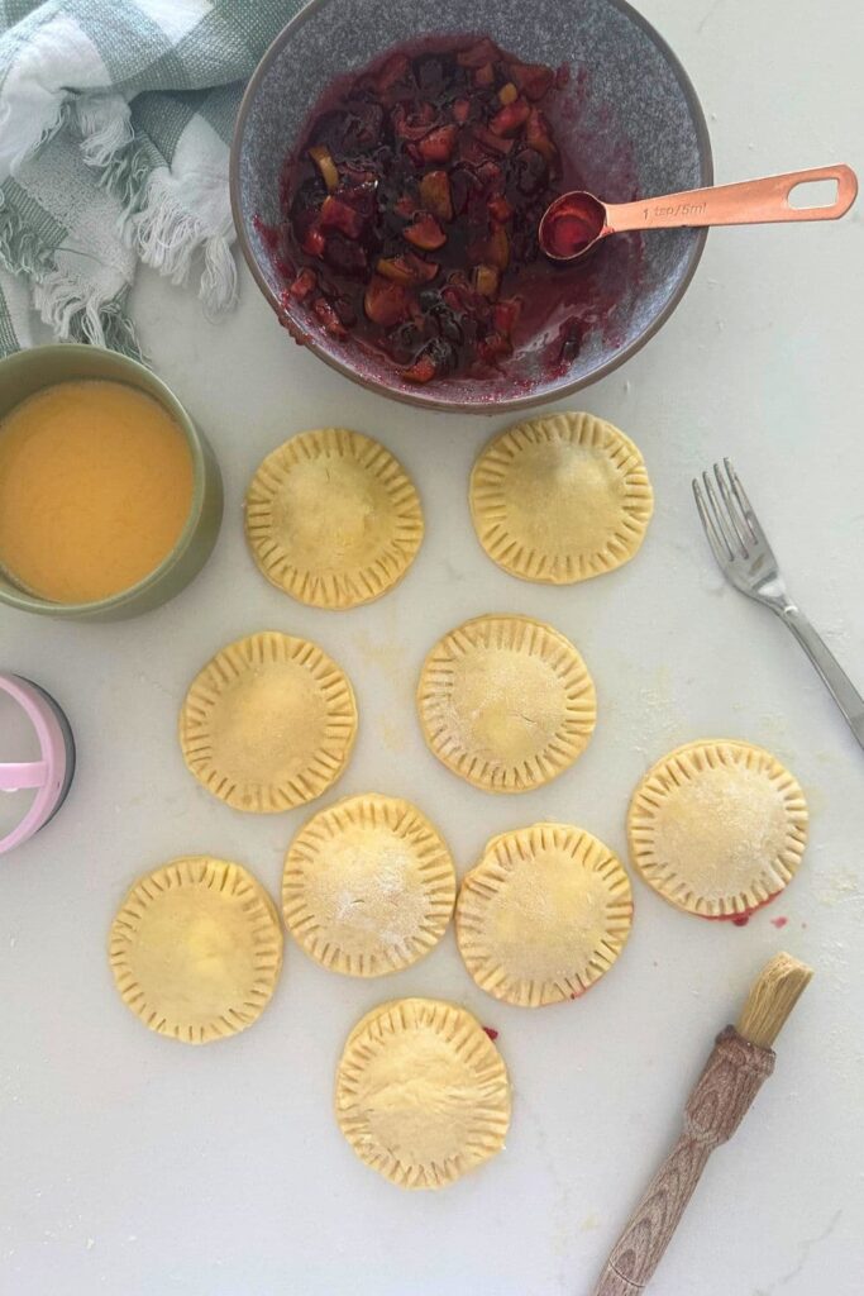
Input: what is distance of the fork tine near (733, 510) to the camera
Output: 575 mm
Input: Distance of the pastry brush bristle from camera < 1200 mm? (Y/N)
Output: Y
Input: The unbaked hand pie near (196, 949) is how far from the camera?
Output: 579 mm
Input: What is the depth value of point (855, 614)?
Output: 583 mm
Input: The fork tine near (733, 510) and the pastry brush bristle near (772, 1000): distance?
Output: 209 mm
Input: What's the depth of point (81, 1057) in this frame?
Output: 588 mm
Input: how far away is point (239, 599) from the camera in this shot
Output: 588 mm
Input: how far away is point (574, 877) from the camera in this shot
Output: 577 mm
